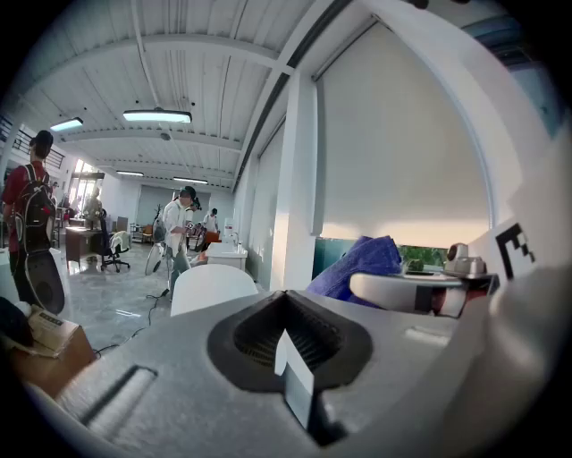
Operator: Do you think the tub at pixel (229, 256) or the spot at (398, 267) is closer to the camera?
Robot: the spot at (398, 267)
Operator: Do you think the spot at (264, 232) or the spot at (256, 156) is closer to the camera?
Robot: the spot at (264, 232)
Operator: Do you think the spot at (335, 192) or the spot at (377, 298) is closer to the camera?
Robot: the spot at (377, 298)
